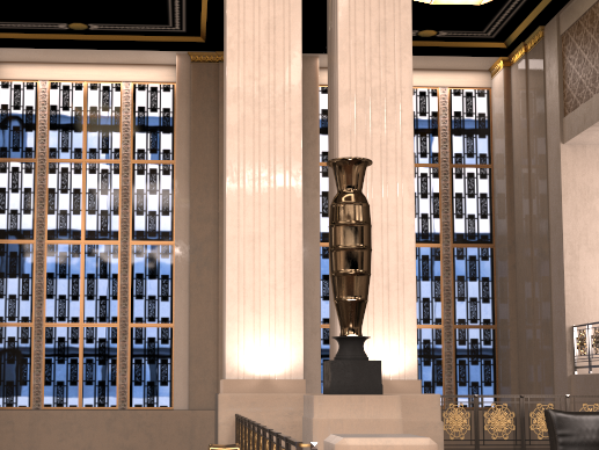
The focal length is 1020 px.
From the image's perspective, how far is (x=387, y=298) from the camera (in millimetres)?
9294

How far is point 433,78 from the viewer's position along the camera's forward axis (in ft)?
57.2

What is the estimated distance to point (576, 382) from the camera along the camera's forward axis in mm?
14050

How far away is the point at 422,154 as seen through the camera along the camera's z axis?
17.2m

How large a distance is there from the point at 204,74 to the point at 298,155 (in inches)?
290

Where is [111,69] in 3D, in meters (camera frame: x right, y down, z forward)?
(-3.10, -2.56, 16.84)

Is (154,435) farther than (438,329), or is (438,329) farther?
(438,329)

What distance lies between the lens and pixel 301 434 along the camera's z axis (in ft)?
28.6

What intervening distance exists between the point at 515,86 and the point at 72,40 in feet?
23.1

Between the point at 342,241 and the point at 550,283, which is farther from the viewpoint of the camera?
the point at 550,283

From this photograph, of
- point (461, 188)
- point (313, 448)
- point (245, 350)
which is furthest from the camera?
point (461, 188)

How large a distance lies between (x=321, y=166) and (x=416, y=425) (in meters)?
8.62

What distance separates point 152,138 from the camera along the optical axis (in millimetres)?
16783

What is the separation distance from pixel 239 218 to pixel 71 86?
8.45 meters

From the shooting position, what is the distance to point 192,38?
1618 centimetres

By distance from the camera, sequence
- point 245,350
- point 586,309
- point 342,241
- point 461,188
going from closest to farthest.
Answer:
point 342,241 → point 245,350 → point 586,309 → point 461,188

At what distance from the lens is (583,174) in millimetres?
14743

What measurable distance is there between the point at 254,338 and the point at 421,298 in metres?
8.10

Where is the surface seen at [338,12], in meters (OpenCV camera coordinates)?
(0.36, -1.97, 9.68)

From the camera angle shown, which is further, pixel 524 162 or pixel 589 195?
pixel 524 162

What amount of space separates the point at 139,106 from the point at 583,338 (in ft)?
25.8

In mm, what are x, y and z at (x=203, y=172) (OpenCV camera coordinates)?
(-1525, -827, 16141)

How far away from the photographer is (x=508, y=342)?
1632cm
